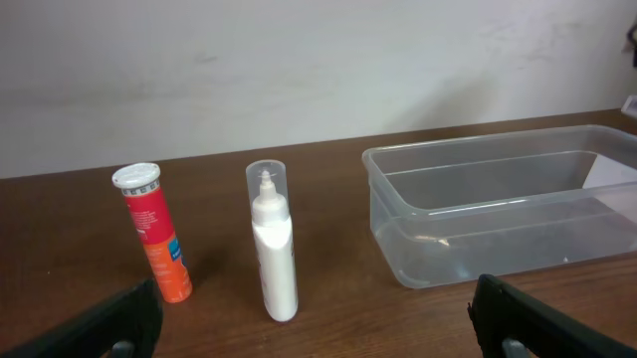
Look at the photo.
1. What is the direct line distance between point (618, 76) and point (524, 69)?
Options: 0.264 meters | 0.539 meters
0.264 meters
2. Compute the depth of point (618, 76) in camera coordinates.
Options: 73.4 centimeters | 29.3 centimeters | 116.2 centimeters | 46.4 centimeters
73.4 centimeters
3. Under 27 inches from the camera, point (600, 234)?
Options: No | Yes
Yes
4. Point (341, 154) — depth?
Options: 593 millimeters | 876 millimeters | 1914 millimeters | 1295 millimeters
593 millimeters
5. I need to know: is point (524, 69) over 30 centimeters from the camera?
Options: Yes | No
Yes
